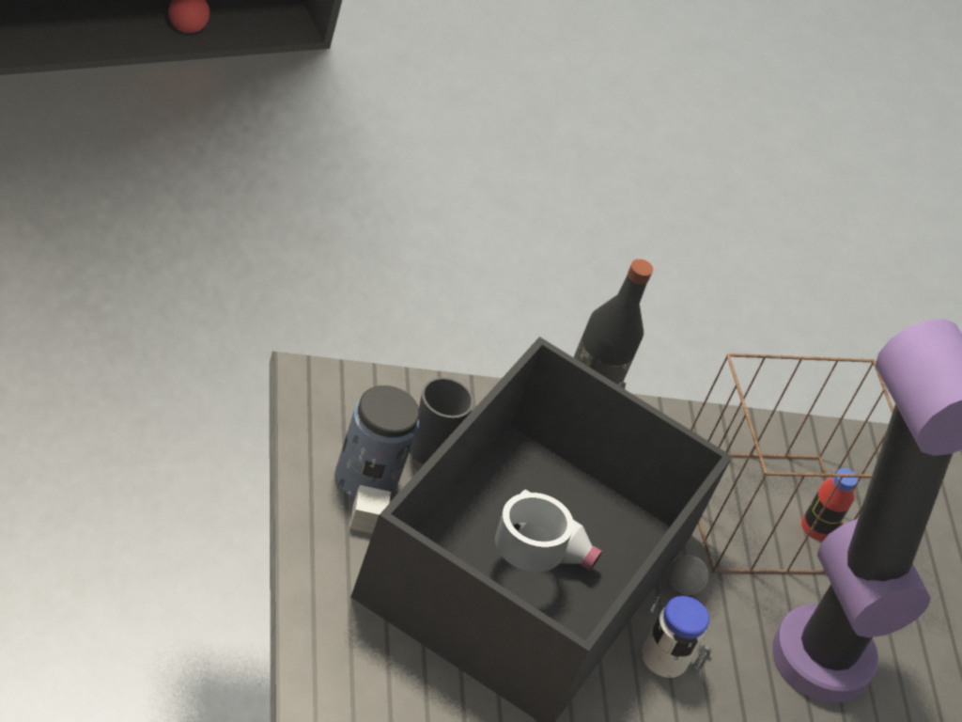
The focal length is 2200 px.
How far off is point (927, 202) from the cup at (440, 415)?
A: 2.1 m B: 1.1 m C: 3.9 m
A

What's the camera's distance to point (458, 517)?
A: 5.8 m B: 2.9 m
B

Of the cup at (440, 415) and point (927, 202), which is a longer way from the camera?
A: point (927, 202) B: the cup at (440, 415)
A

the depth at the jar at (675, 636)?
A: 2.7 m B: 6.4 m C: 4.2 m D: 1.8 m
A

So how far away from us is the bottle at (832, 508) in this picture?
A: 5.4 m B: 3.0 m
B

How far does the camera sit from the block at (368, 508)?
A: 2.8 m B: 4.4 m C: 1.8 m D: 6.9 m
A

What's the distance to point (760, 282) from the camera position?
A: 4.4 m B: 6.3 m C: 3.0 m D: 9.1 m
A

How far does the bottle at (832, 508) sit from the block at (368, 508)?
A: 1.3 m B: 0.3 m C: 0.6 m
C

